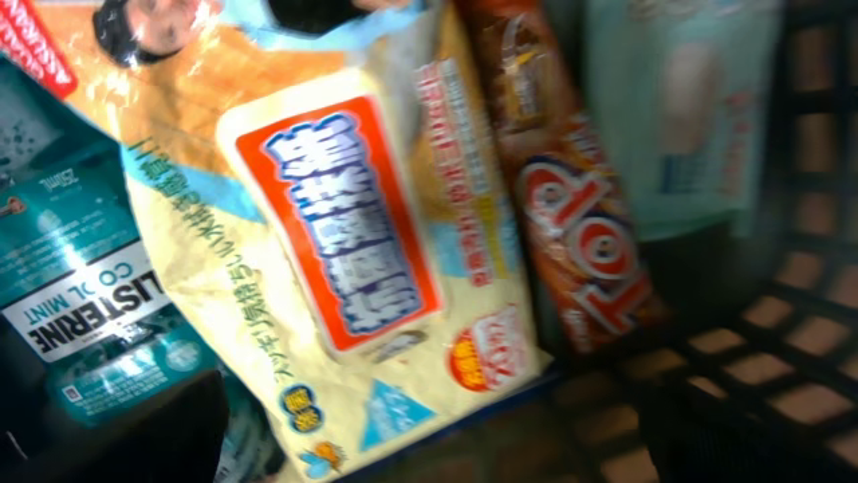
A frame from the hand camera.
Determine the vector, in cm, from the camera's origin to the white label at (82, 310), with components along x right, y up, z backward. -12.3, -2.4, -15.2
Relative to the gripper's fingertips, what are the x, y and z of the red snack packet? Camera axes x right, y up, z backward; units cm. 5.5, 6.1, -8.5
